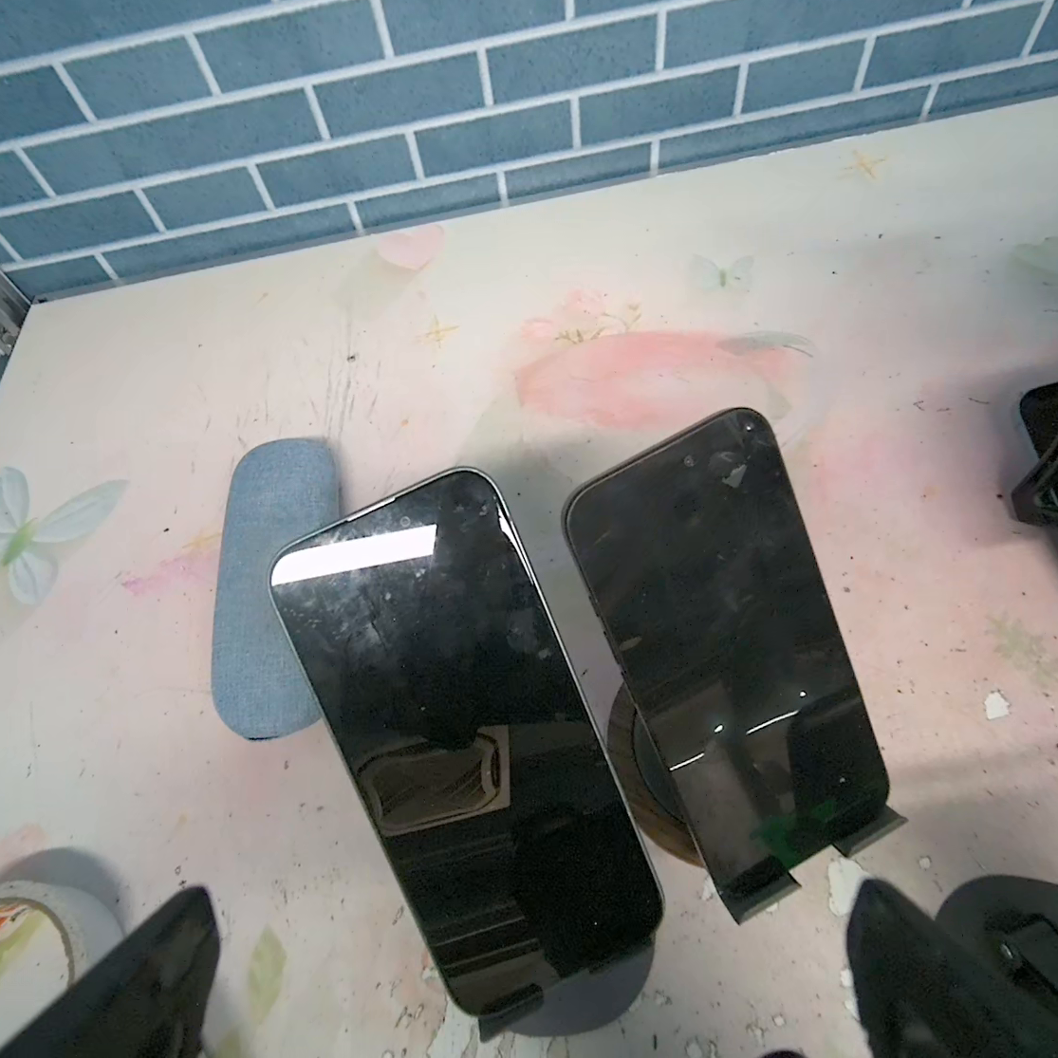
[request] Does the dark phone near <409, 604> come in narrower than 0.12 m?
[A] Yes
[B] No
[reply] [A] Yes
[request] Direction check: does moving the tape roll to the dark-based phone stand near <1029, 973> mean going left or right in the image?
[A] right
[B] left
[reply] [A] right
[request] The tape roll is the target. Does the dark phone need to go farther from the camera or closer to it to reach it? Select one.
[A] farther
[B] closer
[reply] [A] farther
